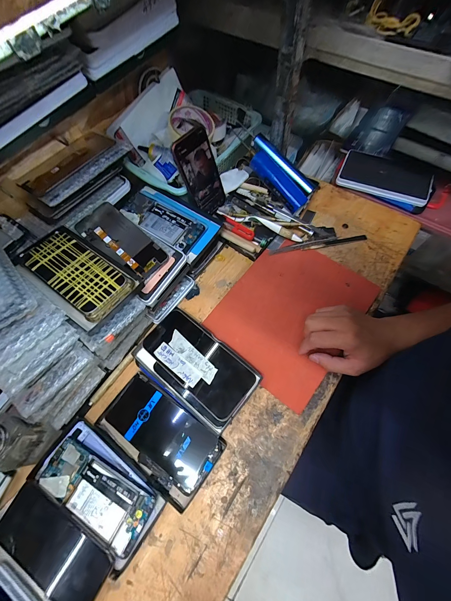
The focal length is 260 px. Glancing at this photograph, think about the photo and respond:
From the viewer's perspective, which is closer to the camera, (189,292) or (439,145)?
(189,292)

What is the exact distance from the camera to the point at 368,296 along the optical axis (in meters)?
0.440

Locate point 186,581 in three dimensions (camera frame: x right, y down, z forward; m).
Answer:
(-0.047, 0.338, 0.315)

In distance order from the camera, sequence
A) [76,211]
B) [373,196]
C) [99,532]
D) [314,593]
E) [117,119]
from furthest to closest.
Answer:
1. [314,593]
2. [373,196]
3. [117,119]
4. [76,211]
5. [99,532]

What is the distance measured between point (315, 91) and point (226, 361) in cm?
78.5

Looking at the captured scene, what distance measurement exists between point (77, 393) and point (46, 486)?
0.118m

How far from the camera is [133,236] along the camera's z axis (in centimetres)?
41.6

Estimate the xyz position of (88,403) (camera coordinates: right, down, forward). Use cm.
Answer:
(-20.5, 15.5, 39.4)

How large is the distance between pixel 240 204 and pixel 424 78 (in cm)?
30.2

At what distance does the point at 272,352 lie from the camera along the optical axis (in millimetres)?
411

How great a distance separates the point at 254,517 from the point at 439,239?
1.996 feet

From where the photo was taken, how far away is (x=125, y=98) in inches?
18.35

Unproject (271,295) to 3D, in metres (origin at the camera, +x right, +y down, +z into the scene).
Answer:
(0.081, -0.009, 0.455)

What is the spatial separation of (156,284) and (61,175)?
22.4cm

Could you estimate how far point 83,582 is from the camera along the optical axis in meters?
0.303

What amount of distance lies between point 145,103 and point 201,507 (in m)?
0.668

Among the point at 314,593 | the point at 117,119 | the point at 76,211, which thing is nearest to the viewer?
the point at 76,211

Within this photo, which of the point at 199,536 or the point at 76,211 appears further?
the point at 76,211

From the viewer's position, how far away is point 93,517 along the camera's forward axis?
330 mm

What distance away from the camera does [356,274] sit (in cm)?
45.6

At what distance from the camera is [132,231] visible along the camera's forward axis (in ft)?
1.376

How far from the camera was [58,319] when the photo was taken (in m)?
0.322
